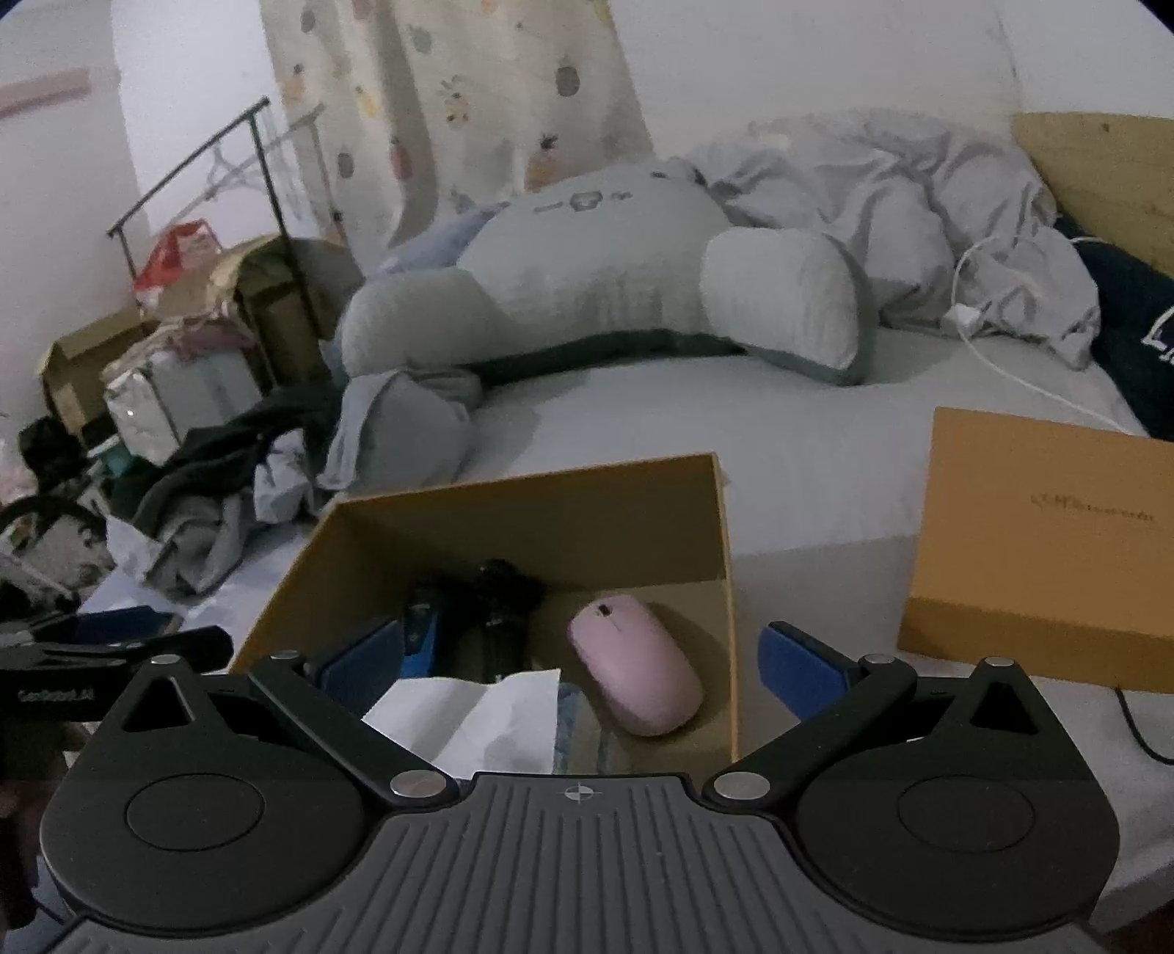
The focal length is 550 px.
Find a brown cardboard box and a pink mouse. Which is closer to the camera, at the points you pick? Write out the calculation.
Brown cardboard box: at (1045, 551), depth ≈ 26.1 cm
Pink mouse: at (642, 671), depth ≈ 31.9 cm
Comparison: 26.1 < 31.9
Answer: brown cardboard box
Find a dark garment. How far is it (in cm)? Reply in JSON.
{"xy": [213, 461], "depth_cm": 64.0}
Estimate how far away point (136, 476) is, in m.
0.593
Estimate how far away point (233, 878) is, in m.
0.034
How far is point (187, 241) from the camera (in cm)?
155.4
